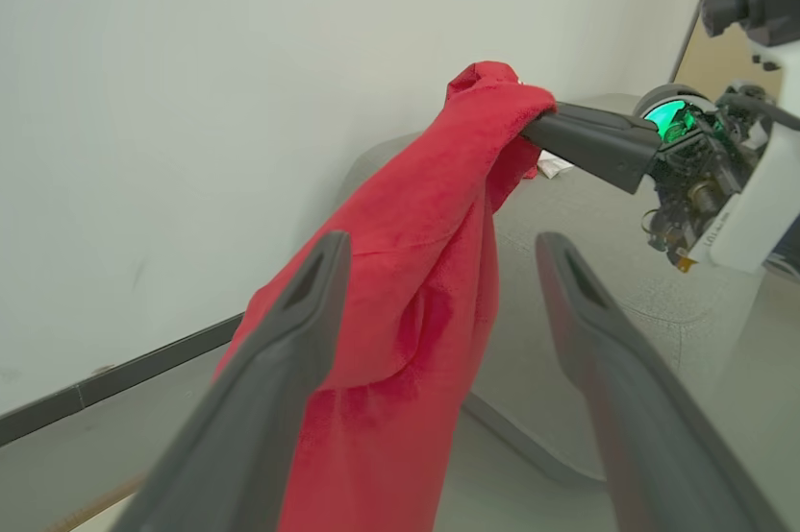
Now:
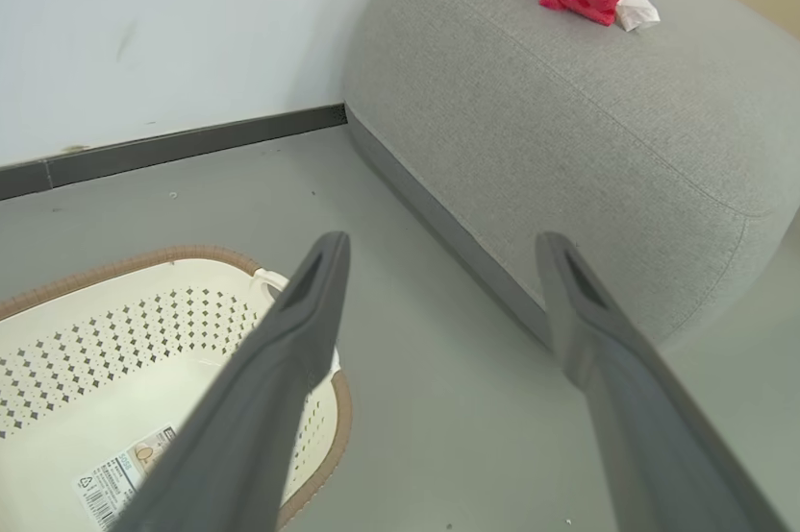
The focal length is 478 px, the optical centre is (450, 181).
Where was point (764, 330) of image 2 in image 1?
[787, 412]
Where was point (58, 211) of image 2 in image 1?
[89, 430]
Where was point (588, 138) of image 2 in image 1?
[530, 280]
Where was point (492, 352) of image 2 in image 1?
[505, 496]
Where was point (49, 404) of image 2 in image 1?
out of view
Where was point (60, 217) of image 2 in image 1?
[91, 435]
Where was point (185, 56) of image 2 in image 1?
[190, 270]
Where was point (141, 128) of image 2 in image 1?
[158, 338]
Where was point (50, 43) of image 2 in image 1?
[78, 287]
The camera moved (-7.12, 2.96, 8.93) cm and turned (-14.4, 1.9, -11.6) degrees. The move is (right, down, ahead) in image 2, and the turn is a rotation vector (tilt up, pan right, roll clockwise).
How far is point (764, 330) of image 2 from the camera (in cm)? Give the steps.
In image 1: (787, 412)
Lens distortion: too large to triangulate
Estimated depth ≈ 86.1 cm
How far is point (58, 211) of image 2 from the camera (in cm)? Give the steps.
In image 1: (89, 430)
Lens distortion: too large to triangulate
Estimated depth ≈ 53.2 cm
